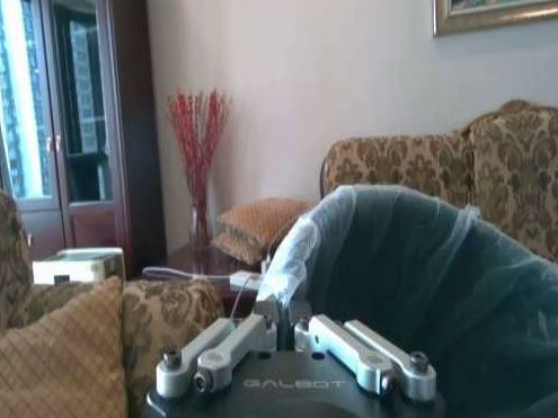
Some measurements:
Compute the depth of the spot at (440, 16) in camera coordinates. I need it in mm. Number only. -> 2080
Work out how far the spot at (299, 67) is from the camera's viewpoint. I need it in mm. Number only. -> 2274
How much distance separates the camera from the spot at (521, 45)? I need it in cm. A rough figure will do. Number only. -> 203
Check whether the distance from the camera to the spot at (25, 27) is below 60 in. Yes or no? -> No
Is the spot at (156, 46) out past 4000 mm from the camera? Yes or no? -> No
